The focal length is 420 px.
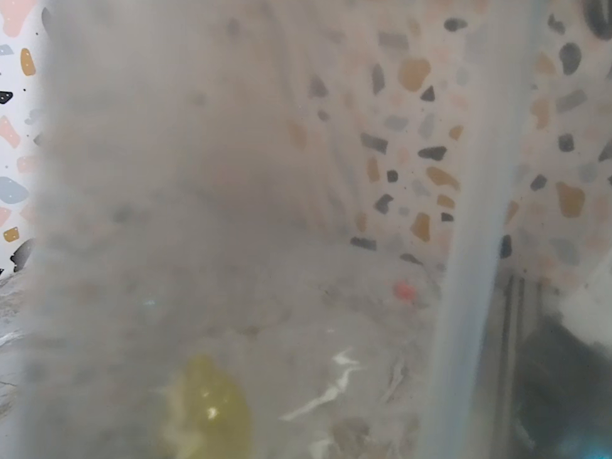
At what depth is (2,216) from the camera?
0.70 m

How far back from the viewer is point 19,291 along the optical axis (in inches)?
25.80

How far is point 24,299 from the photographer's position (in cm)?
63.9

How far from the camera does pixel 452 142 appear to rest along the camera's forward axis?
54.9cm

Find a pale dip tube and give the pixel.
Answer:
(482, 171)

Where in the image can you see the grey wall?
(221, 105)

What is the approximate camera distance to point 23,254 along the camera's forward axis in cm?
73.7

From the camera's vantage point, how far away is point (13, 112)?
0.67m
